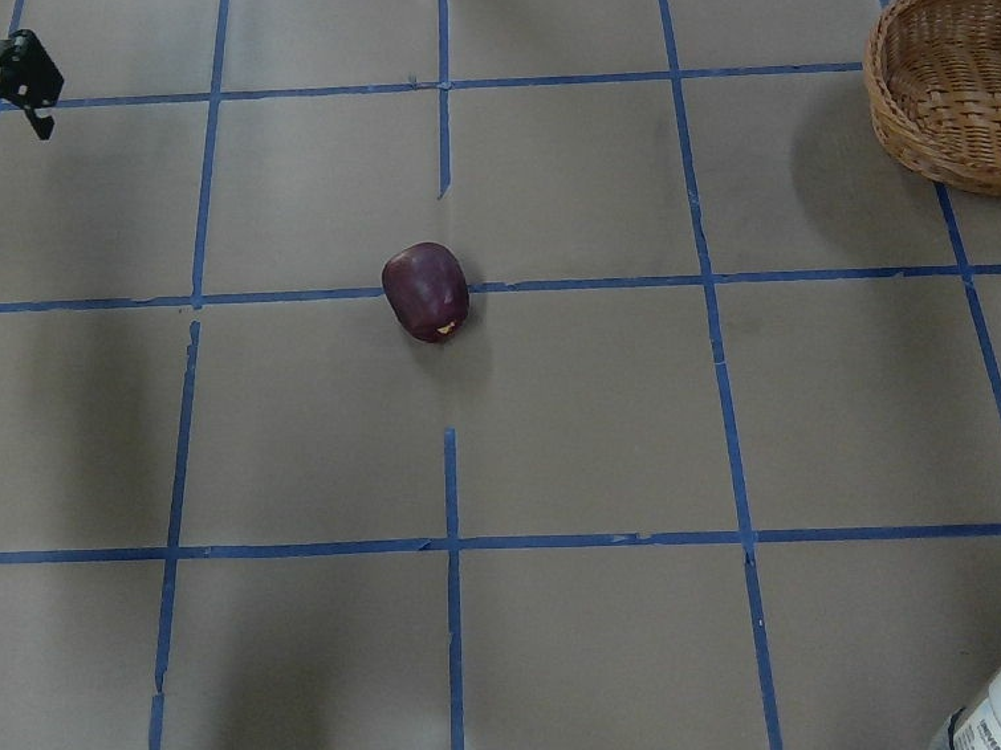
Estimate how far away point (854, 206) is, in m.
0.899
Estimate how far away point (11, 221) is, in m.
0.943
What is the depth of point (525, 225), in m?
0.906
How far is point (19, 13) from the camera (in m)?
1.052
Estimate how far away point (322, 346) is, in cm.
86.8
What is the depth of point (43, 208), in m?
0.947
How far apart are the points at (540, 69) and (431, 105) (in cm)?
12.3
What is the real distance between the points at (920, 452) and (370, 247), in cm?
52.6
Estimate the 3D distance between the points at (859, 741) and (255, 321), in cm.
61.4
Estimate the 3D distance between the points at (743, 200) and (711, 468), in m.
0.274
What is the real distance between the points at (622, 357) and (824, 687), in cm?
30.8
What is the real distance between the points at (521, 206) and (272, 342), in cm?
27.7
